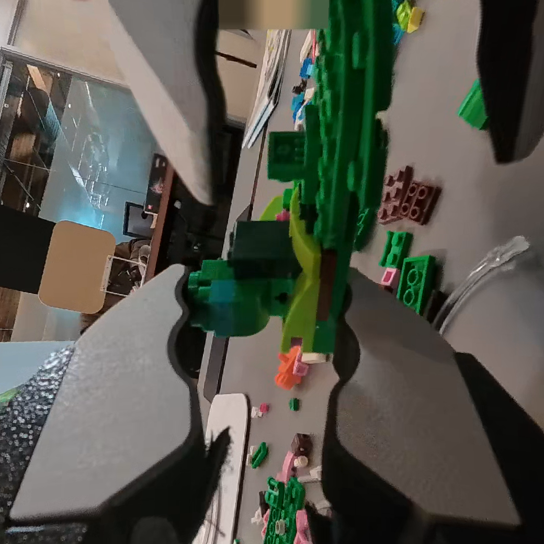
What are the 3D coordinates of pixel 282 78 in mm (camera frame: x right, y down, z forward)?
(11, -227, 519)

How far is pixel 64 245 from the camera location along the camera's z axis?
1.62 meters

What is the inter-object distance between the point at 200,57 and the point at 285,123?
0.39 meters

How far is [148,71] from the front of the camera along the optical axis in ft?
0.28

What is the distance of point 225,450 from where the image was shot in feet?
1.12

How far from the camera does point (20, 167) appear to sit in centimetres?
373.1

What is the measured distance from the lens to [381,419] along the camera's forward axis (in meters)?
0.07

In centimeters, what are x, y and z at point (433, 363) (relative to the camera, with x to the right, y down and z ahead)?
(3.4, 2.0, 8.9)

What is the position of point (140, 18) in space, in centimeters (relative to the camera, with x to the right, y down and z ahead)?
(-2.4, -4.6, 8.1)

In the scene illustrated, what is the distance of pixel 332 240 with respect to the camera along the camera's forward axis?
89 millimetres

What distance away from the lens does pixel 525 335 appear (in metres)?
0.12

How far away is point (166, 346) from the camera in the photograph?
0.09 m

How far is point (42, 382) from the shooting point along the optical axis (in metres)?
0.08
